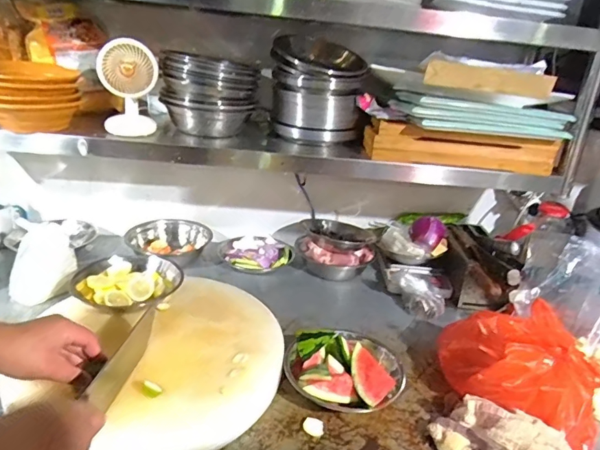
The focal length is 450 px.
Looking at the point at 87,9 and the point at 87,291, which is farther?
the point at 87,9

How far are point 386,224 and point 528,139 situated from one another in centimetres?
42.3

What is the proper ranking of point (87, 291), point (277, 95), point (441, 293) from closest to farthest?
point (87, 291), point (277, 95), point (441, 293)

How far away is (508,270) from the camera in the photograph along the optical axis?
902mm

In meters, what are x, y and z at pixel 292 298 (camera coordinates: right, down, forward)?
(-0.018, 0.174, 1.070)

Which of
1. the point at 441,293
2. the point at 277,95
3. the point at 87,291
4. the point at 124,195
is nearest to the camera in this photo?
the point at 87,291

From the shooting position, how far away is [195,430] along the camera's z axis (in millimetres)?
626

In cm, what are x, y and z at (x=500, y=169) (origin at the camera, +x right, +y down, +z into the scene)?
(41.0, -11.5, 90.9)

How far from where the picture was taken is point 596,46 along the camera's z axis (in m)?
0.84

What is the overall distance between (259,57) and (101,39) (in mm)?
398

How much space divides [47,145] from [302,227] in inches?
24.01

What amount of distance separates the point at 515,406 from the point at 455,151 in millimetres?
468

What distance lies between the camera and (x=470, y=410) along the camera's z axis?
663 millimetres

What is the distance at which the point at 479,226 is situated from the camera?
4.184ft

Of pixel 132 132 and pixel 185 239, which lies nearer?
pixel 132 132

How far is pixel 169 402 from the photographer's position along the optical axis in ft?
2.07

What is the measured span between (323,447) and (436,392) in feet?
0.75

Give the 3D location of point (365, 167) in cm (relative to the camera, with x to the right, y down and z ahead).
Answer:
(13.4, -11.7, 90.8)

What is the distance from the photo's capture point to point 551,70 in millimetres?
1117

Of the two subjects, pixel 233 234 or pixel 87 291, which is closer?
pixel 87 291

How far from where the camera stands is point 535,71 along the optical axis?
0.81m

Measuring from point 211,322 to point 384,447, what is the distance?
0.35 metres

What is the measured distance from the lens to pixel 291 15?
0.80 meters
